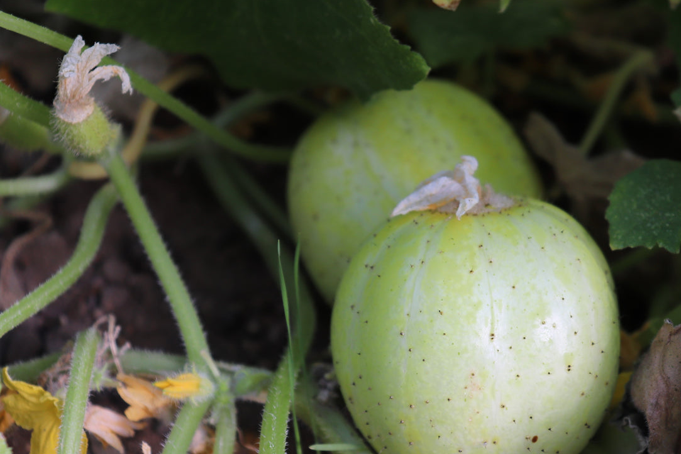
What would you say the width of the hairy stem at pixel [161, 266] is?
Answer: 6 millimeters.
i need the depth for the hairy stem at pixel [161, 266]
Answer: 298 millimeters.
